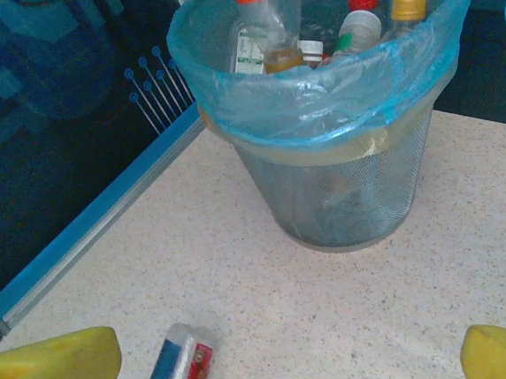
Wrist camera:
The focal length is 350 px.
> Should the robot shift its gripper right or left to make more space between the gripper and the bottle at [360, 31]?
Left
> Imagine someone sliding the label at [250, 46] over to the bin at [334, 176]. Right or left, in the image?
Right
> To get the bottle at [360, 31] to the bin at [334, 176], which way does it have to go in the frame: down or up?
Down
